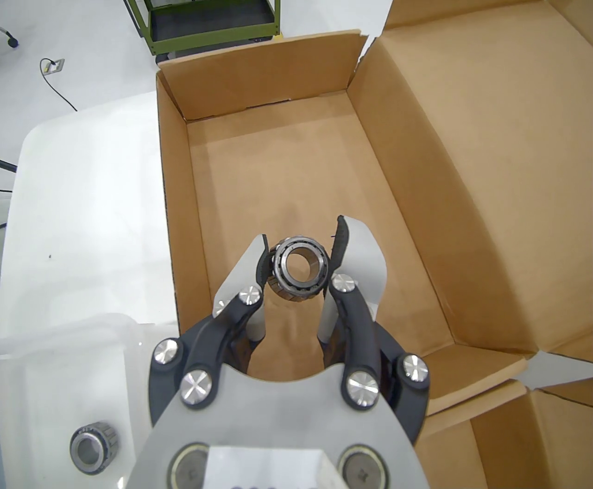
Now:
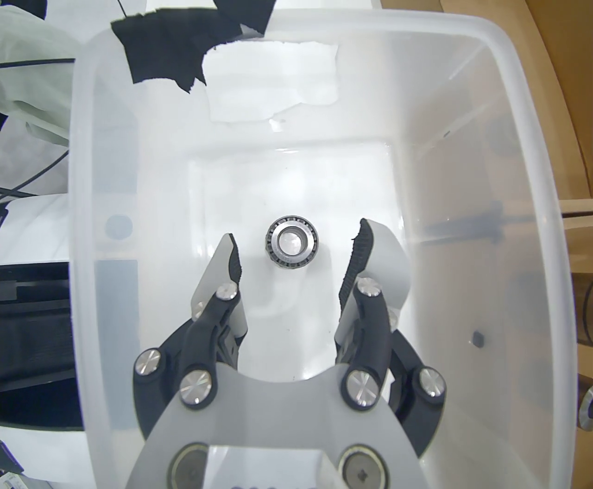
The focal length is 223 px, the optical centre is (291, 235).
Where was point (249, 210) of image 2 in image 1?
[69, 411]
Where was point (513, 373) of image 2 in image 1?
out of view
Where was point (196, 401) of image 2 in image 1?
on the gripper
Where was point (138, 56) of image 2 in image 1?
out of view
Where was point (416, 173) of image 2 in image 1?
hidden
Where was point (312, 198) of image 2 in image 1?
[118, 397]
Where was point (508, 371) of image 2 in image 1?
out of view
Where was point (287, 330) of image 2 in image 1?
out of view
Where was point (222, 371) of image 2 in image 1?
on the gripper
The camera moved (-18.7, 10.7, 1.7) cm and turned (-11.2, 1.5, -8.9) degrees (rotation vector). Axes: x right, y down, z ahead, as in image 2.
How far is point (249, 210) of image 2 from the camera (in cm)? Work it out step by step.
Match in image 1: (69, 411)
Lens distortion: too large to triangulate
Depth ≈ 17.5 cm
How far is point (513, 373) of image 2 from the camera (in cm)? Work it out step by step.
Match in image 1: out of view, so can't triangulate
Depth ≈ 10.0 cm
